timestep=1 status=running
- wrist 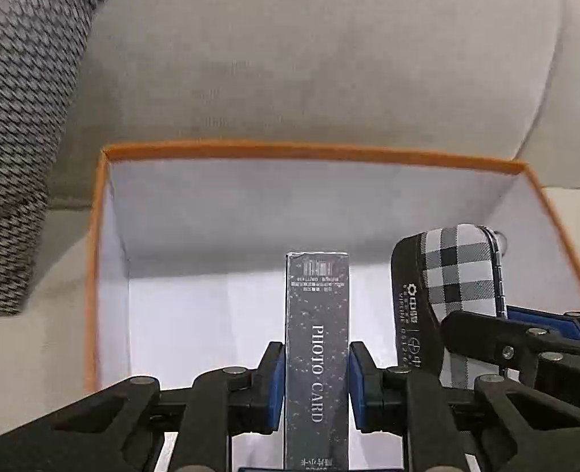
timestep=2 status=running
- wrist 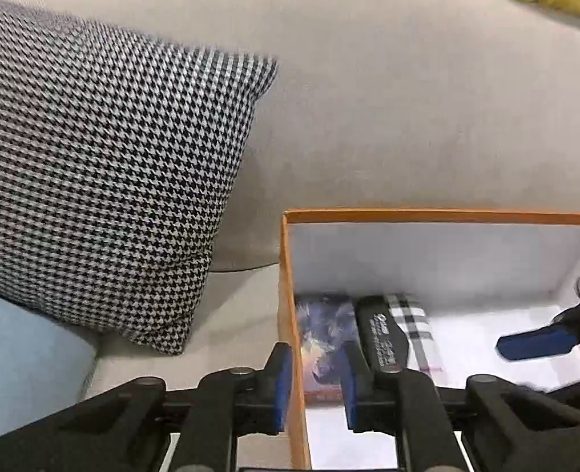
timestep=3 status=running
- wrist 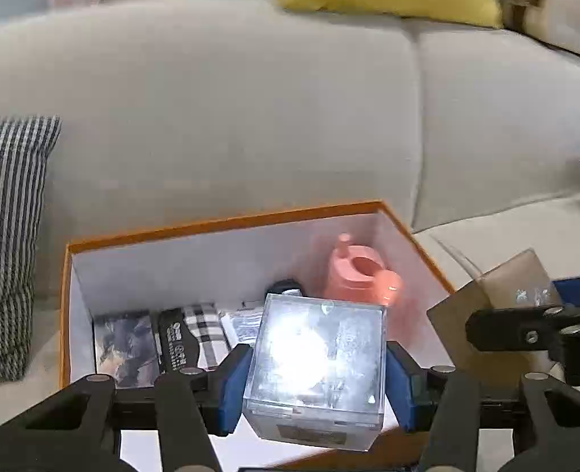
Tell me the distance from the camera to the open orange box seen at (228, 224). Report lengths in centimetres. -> 35.8
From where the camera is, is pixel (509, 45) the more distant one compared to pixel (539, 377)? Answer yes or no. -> yes
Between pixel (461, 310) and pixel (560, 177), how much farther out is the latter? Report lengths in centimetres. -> 52.5
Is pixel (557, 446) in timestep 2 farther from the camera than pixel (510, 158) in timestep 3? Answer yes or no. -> no
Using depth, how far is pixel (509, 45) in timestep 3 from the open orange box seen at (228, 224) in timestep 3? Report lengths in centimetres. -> 58.4
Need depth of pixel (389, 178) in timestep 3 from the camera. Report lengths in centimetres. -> 56.1
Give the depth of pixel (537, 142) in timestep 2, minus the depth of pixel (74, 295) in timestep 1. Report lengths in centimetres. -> 14.7
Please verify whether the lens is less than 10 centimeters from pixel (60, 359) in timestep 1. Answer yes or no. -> no
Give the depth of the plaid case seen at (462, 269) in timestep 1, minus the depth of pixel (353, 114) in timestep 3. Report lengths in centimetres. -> -35.1
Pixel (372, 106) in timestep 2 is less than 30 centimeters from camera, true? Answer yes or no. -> no
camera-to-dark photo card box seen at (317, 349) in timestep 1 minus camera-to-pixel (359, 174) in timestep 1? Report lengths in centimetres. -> -13.1
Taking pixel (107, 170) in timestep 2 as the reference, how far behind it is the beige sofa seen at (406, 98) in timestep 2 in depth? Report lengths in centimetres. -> 10.8
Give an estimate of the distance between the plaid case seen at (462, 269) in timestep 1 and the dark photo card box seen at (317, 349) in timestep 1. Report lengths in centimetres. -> 7.5
